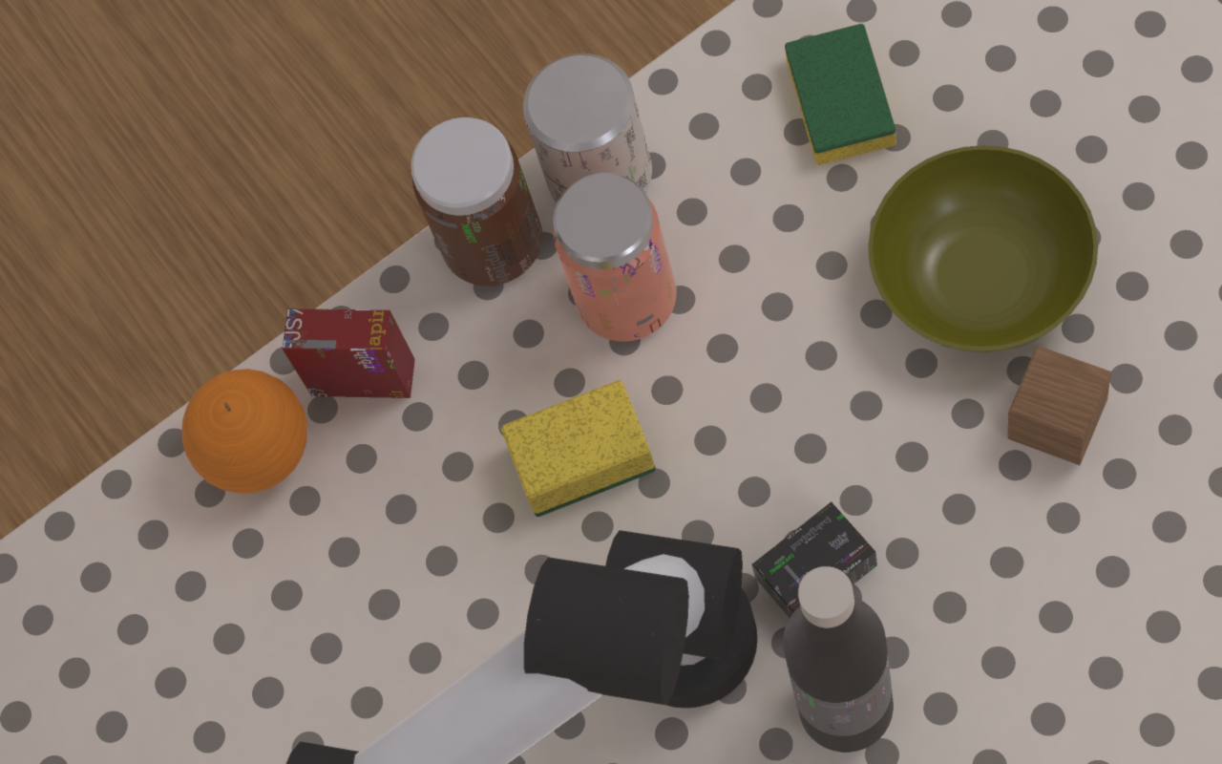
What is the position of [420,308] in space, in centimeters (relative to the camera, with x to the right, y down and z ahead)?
(-13.1, -5.0, 177.1)

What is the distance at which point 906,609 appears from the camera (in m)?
1.642

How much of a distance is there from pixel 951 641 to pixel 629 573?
340 mm

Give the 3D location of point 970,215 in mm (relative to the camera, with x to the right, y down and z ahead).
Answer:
(243, -113, 1736)

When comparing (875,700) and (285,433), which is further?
(285,433)

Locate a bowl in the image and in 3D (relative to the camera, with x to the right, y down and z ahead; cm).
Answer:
(982, 248), at (25.0, -9.0, 172.8)

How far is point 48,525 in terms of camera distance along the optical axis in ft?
5.725

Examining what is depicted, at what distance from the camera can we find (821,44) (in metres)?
1.782

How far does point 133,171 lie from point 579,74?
4.251 feet

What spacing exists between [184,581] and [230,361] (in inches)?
42.58

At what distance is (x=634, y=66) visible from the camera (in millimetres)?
2854

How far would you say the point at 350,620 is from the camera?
5.543 ft

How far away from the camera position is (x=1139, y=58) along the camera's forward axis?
1773 millimetres

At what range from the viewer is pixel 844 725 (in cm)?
155.2

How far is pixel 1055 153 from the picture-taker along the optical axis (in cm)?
175.3

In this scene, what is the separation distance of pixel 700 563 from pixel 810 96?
1.284ft

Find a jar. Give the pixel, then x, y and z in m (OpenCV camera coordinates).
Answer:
(476, 201), at (-0.087, -0.116, 1.660)

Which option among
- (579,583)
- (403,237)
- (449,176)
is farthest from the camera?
(403,237)

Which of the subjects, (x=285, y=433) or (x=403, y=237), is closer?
(x=285, y=433)
